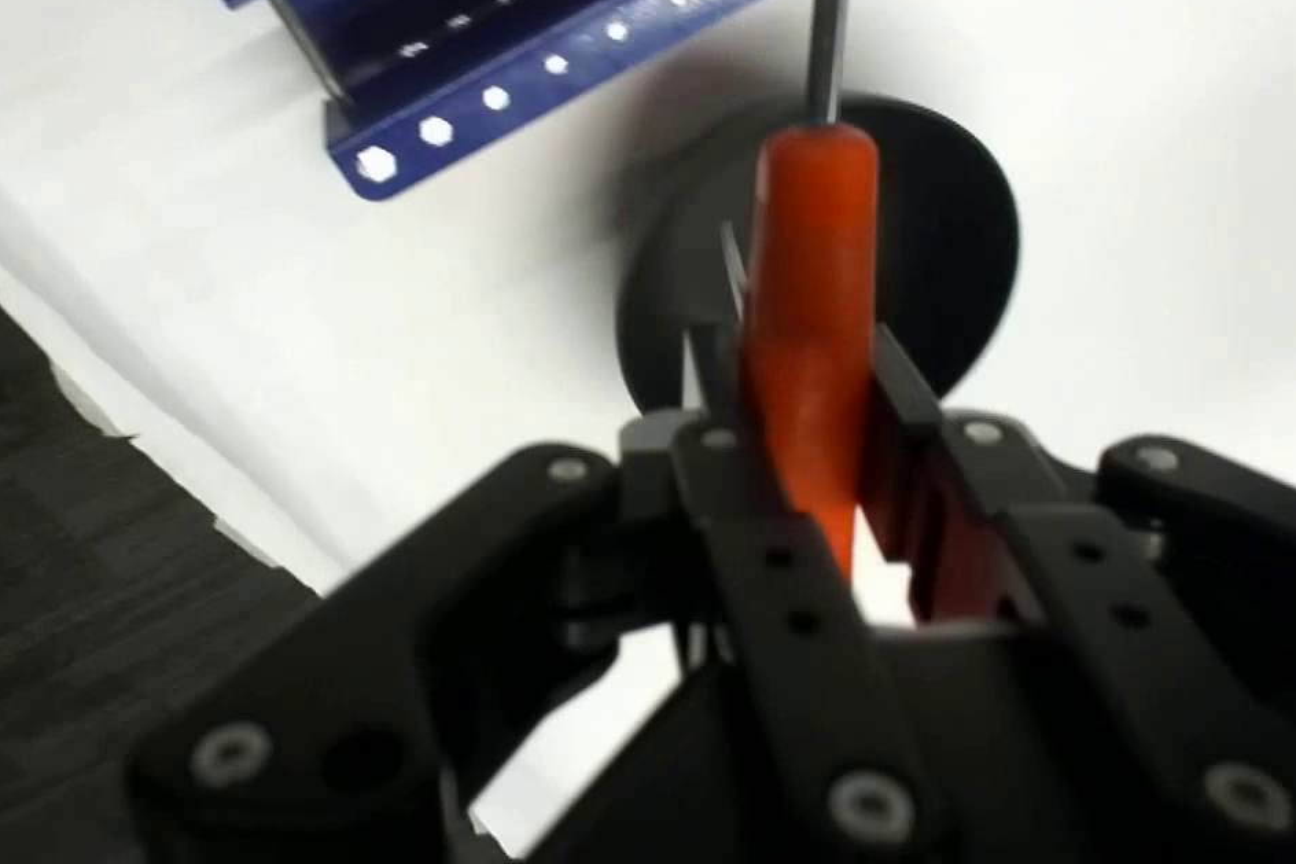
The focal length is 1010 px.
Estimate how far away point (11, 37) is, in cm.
30.3
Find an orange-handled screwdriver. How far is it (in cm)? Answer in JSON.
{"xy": [814, 241], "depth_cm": 14.7}
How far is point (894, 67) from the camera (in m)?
0.372
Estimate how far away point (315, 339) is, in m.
0.370
